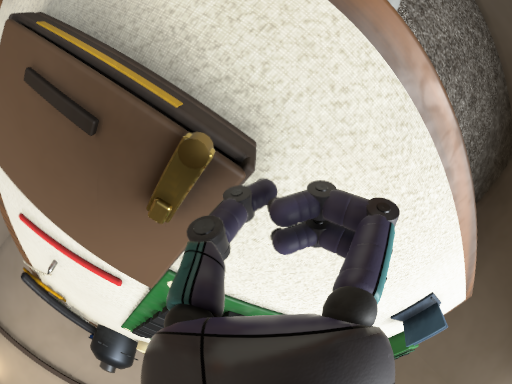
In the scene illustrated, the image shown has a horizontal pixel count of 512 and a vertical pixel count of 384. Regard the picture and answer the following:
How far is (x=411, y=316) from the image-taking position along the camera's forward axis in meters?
0.419

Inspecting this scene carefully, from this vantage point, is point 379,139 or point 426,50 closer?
point 379,139

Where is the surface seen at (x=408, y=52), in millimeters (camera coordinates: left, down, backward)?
(-123, -113, -102)

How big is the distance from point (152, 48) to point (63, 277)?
0.709 m

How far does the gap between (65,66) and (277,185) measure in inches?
7.54

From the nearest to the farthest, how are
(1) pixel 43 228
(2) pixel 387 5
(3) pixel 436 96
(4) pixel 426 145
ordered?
(2) pixel 387 5 < (3) pixel 436 96 < (4) pixel 426 145 < (1) pixel 43 228

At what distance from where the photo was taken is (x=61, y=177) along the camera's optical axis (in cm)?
11.6

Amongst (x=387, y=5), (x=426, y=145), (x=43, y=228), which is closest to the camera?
(x=387, y=5)

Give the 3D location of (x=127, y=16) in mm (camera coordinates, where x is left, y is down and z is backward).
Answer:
(99, -136, -91)

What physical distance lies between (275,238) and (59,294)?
1.156m

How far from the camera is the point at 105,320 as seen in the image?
0.610 m

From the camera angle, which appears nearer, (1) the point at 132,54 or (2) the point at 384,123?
(1) the point at 132,54

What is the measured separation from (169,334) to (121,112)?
113mm

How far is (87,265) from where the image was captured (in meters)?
0.277

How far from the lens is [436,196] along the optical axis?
17.4 centimetres

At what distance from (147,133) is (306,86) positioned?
0.109 m

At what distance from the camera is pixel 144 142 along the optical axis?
0.102 metres

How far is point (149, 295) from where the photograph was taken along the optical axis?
0.310 meters

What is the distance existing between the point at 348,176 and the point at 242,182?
0.101m

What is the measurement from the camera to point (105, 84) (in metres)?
0.082

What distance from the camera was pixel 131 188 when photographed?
0.395 ft

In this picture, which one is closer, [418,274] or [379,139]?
[379,139]

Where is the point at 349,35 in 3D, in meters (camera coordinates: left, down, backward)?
(-0.066, -0.110, -0.101)
